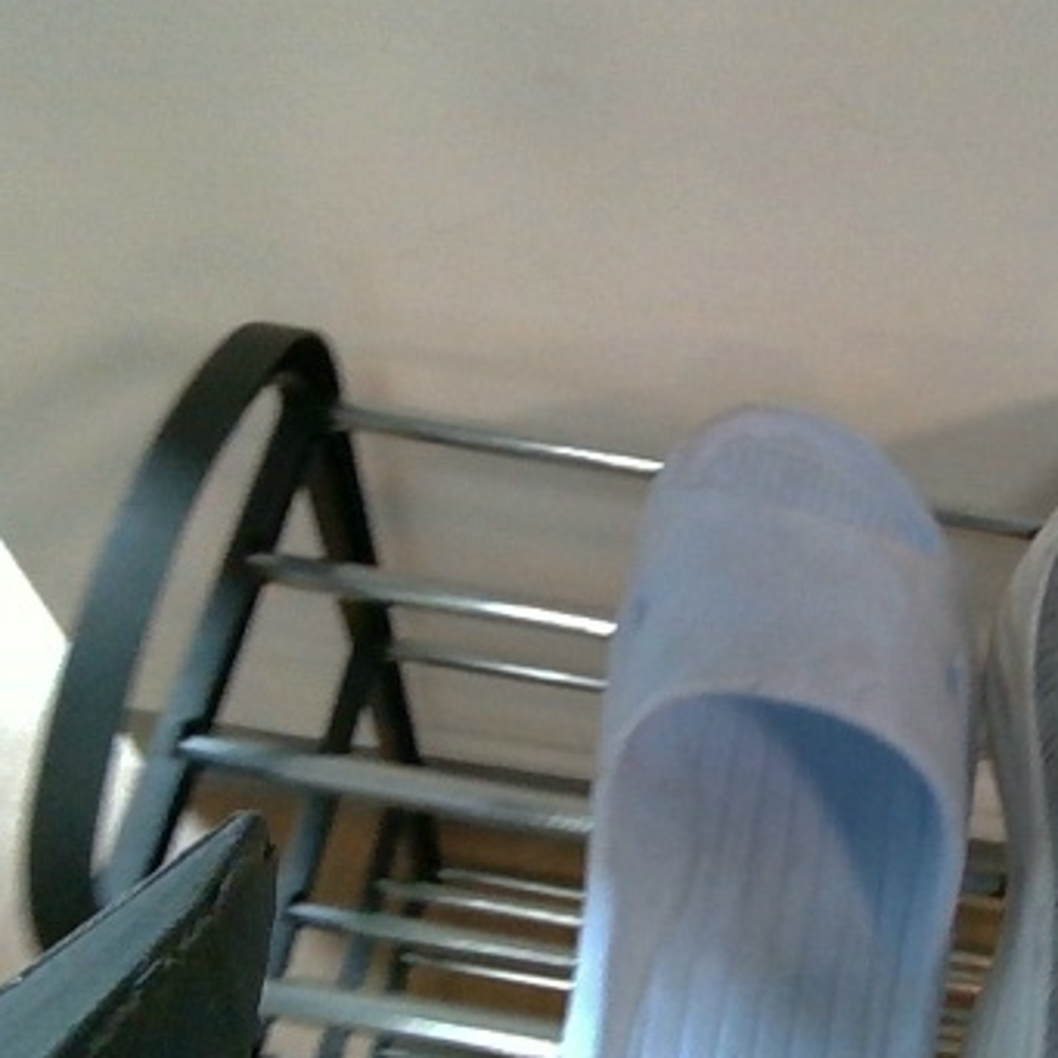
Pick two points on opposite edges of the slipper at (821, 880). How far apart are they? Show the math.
Actual size ~ 8.8 cm
Edges: (590, 849), (956, 898)
Size in pixels = sqrt((956 - 590)**2 + (898 - 849)**2) = 369 px
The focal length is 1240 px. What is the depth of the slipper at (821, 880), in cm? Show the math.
Depth = focal length * actual size / size in pixels = 1240 * 8.8 / 369 = 29.6 cm
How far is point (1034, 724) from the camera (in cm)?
31.5
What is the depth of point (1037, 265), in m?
0.35
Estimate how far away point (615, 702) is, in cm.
29.8
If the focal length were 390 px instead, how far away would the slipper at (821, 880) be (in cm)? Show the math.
Depth = focal length * actual size / size in pixels = 390 * 8.8 / 369 = 9.3 cm
